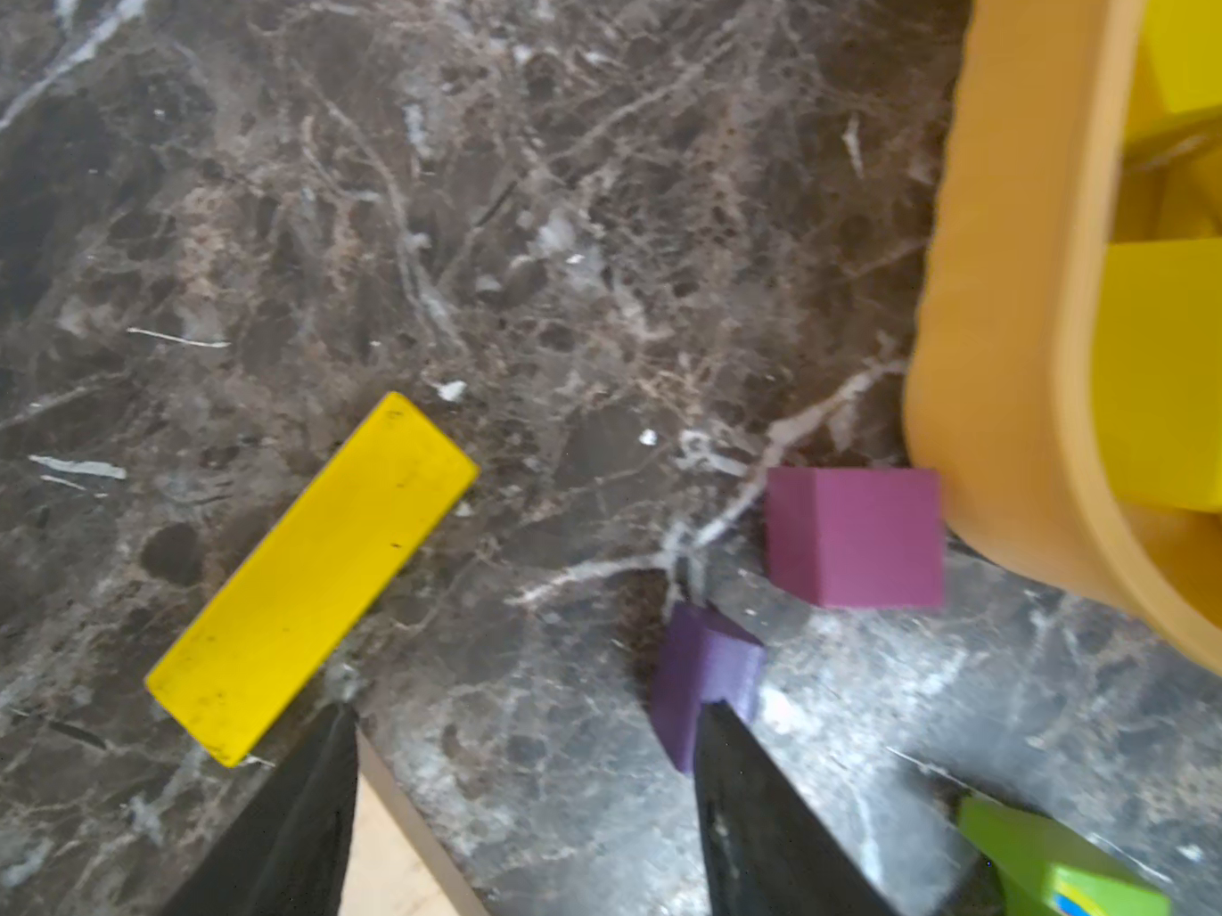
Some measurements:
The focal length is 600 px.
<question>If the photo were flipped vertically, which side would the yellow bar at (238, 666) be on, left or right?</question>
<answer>Left</answer>
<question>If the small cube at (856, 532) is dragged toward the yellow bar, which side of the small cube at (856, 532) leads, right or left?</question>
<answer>Left</answer>
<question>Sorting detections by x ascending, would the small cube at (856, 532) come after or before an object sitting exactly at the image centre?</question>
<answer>After</answer>
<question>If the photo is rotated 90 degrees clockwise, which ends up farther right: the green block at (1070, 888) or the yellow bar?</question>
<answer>The yellow bar</answer>
